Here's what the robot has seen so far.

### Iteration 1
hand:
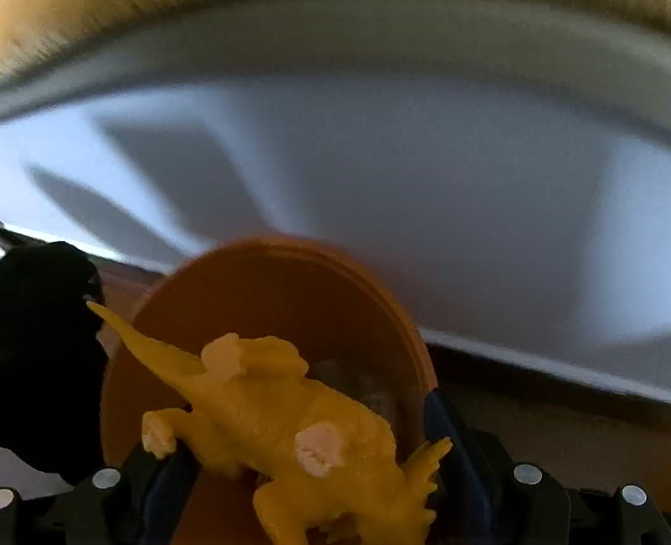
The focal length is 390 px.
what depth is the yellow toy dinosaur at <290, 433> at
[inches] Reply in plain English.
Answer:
That's 3in.
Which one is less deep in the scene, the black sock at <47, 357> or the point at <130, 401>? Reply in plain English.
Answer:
The black sock at <47, 357> is closest.

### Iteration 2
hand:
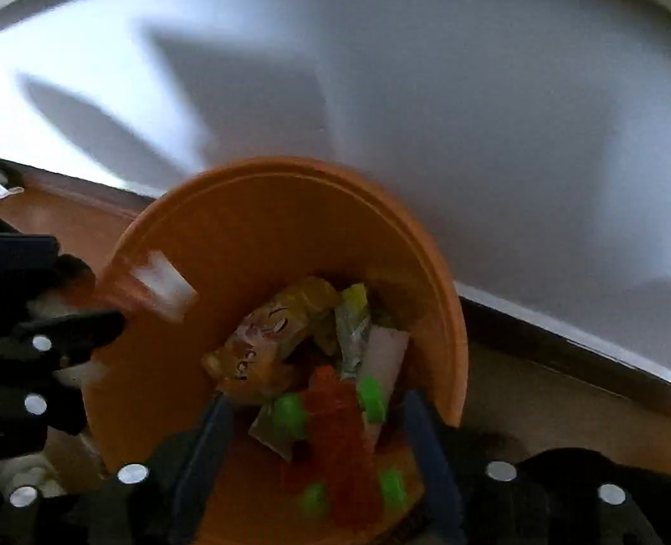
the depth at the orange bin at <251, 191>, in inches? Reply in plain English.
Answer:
About 10in.
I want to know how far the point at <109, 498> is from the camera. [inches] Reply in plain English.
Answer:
2in, roughly.
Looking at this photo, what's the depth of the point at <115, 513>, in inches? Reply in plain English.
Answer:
That's 2in.
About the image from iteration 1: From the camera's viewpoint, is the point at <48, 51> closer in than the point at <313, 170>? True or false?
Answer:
true
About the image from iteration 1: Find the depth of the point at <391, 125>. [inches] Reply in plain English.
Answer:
Roughly 6in from the viewpoint.
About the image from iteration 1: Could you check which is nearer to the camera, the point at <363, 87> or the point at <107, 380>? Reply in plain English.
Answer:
Closer: the point at <363, 87>
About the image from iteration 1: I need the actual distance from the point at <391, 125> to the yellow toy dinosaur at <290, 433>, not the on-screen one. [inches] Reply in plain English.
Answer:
5in or so.
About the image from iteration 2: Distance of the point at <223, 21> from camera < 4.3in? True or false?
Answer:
false
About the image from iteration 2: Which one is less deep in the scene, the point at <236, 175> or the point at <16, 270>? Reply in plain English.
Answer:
Going with the point at <16, 270>.
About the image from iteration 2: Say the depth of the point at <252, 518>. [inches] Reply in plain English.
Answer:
About 9in from the camera.
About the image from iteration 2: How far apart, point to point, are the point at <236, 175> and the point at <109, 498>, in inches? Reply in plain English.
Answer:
Roughly 8in.
